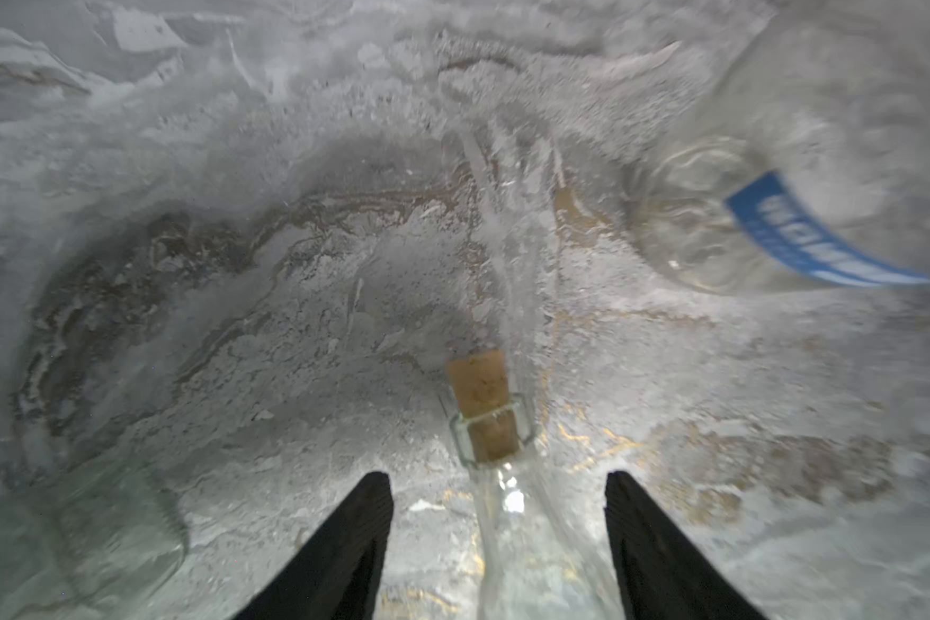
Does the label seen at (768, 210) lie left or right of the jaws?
Right

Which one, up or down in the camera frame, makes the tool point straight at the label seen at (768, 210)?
Up

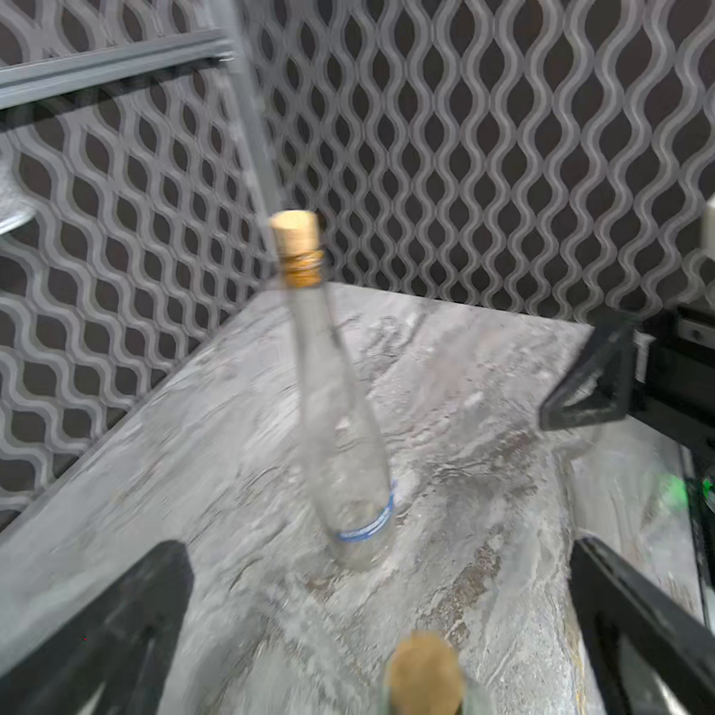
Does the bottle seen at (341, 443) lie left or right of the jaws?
Left

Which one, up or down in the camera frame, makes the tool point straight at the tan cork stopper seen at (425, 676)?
Down

